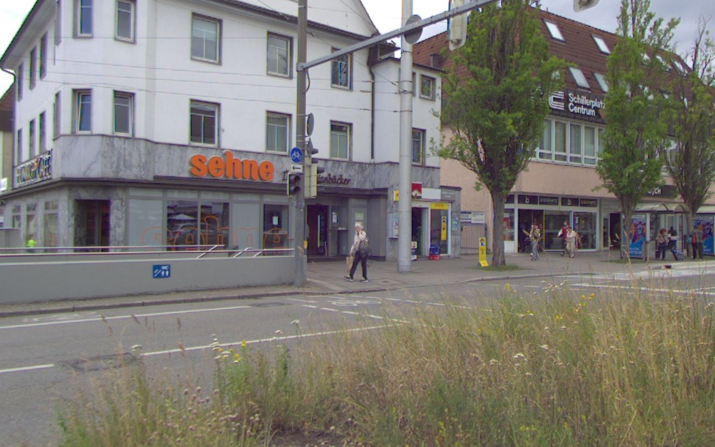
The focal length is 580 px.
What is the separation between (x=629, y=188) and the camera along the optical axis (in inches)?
1028

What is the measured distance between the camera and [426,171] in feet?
85.6

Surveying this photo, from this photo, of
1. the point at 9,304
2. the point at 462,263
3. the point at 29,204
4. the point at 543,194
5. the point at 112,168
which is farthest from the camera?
the point at 543,194

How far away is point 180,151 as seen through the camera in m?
20.4

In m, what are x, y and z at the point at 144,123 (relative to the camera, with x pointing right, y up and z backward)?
(-7.00, 3.15, -19.34)

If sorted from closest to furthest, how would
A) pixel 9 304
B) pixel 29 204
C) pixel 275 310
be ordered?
1. pixel 275 310
2. pixel 9 304
3. pixel 29 204

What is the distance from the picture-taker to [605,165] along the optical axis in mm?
26058

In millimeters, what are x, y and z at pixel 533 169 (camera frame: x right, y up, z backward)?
(9144, 2702, -29736)

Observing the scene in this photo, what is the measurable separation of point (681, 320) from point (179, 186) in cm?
1864

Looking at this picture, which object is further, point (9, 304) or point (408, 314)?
point (9, 304)

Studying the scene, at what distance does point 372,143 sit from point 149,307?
1573 cm

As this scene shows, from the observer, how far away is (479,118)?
2003 cm

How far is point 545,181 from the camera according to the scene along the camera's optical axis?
30237 millimetres

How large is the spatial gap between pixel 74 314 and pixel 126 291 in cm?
298

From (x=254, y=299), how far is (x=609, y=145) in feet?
66.2

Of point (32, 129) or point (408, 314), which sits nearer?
point (408, 314)

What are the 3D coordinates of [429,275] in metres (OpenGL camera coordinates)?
(2.23, -1.53, -17.78)

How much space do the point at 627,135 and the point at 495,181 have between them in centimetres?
782

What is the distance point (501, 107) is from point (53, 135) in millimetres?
15492

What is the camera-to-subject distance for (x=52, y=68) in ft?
71.8

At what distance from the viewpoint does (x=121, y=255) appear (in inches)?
651

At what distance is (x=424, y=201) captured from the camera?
2619cm

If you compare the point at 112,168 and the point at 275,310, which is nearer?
the point at 275,310
